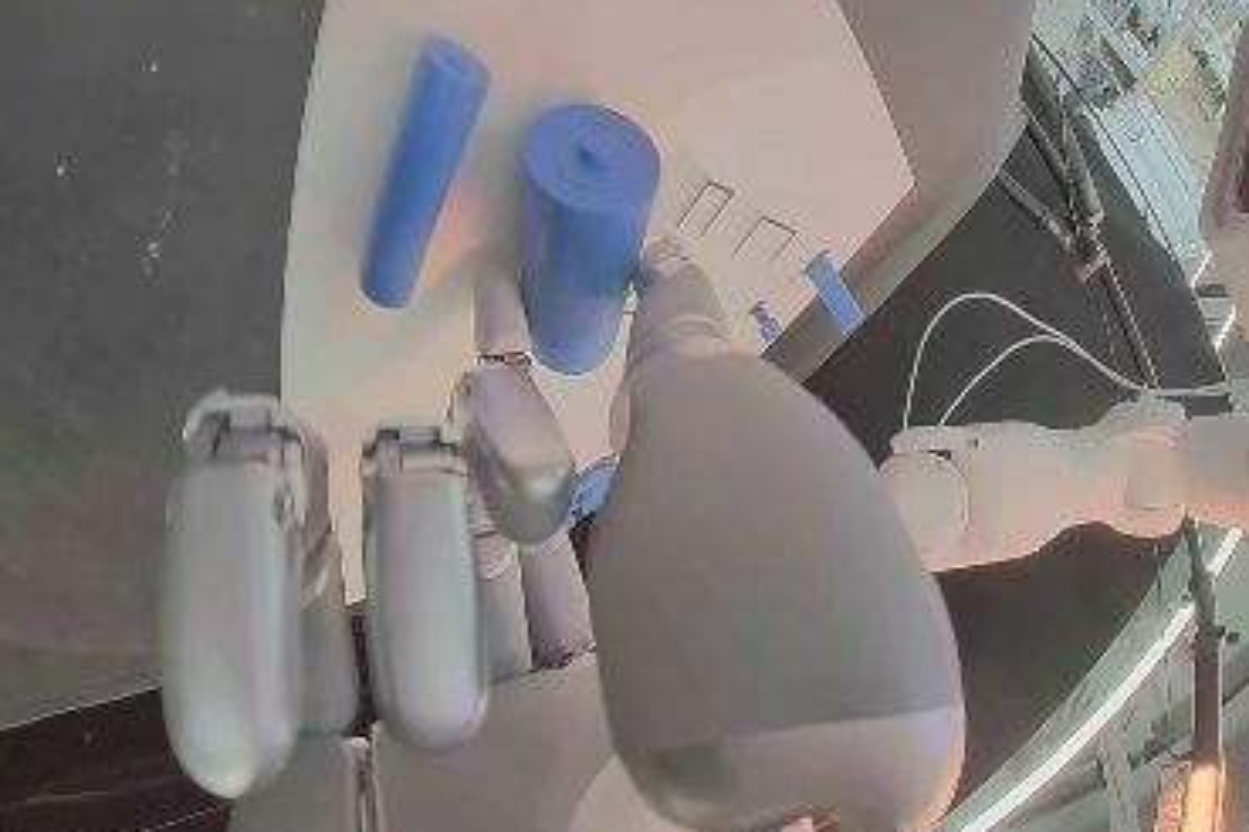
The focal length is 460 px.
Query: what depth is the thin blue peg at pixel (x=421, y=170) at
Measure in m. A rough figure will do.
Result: Measured from the camera, the thin blue peg at pixel (x=421, y=170) is 0.08m away.
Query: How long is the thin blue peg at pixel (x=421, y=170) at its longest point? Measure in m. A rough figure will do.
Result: The length of the thin blue peg at pixel (x=421, y=170) is about 0.05m.
